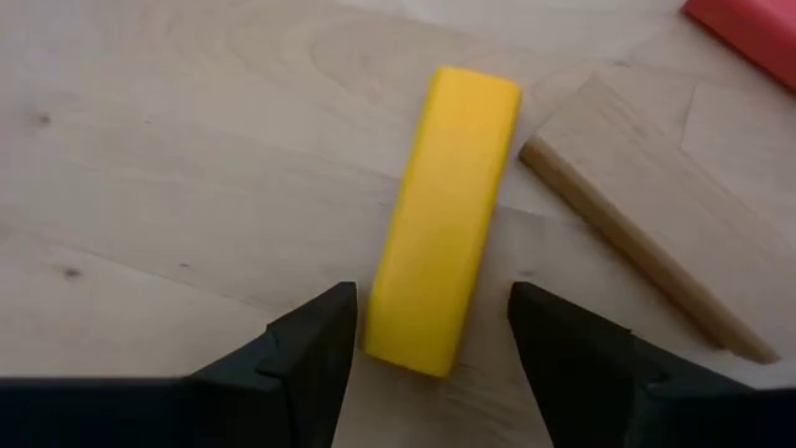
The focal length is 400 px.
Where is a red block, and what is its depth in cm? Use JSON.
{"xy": [746, 29], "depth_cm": 9.9}
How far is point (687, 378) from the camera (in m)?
0.06
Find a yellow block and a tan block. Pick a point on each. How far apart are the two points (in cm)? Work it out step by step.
Yellow block: at (444, 217), depth ≈ 9.4 cm
Tan block: at (634, 243), depth ≈ 9.3 cm
Gap in the image plane ≈ 4.5 cm
Depth gap = 9.4 − 9.3 = 0.1 cm
Distance = √(gap in the image plane² + depth gap²) = √(4.5² + 0.1²) = 4.5 cm
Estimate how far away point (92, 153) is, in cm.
12.0
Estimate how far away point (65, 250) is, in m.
0.12
